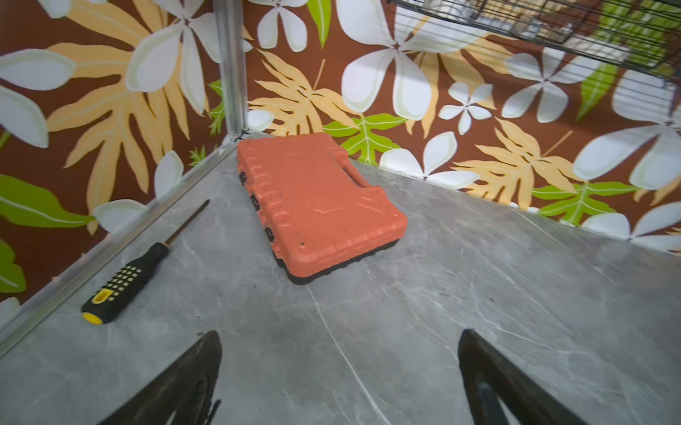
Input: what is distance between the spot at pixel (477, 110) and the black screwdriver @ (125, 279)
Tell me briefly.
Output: Looks like 0.606 m.
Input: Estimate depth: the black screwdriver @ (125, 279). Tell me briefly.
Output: Roughly 0.250 m.
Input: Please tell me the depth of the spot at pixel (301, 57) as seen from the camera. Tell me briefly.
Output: Approximately 0.488 m.
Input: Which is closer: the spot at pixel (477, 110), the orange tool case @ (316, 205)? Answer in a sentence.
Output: The orange tool case @ (316, 205) is the nearer one.
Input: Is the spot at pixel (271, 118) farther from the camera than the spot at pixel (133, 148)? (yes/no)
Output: Yes.
